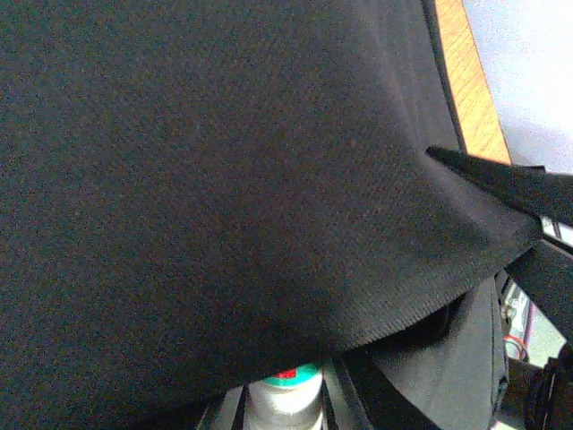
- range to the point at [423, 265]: 8.9cm
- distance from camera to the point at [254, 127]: 9.9cm
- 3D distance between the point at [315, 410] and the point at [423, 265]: 4.5cm
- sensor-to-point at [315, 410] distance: 8.7cm
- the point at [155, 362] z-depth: 7.7cm
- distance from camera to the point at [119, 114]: 9.5cm
